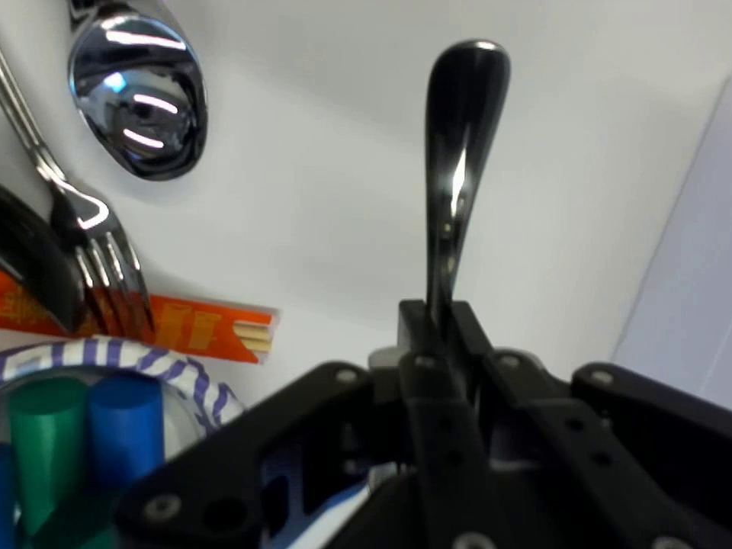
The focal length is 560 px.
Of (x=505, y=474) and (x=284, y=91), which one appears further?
(x=284, y=91)

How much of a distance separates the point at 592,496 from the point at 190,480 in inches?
2.39

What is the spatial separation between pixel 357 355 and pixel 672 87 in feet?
0.703

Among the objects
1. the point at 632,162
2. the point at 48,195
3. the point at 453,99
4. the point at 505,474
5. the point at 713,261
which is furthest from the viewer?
the point at 713,261

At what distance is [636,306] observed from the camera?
0.344m

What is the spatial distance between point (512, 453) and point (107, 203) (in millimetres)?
191

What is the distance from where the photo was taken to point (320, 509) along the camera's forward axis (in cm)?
11.4

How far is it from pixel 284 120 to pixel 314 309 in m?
0.092

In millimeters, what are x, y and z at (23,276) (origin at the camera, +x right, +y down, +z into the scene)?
(-127, 1, 199)

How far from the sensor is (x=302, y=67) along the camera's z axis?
0.236 m

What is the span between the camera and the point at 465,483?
3.24 inches

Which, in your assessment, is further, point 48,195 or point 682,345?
point 682,345

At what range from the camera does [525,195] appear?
29.4 centimetres

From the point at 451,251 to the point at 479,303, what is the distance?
157 millimetres

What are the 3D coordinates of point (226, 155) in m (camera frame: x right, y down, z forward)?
(-0.060, -0.051, 0.238)

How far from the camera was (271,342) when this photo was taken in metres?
0.273

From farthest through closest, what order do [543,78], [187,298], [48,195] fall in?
[543,78]
[187,298]
[48,195]

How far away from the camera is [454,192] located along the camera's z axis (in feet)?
0.493

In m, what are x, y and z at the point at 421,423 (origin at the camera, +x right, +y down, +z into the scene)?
(0.010, 0.026, 0.099)

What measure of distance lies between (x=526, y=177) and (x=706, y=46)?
116 mm

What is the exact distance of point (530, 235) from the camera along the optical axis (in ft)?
0.995

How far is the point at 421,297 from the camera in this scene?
0.294 meters

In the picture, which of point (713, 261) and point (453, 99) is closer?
point (453, 99)
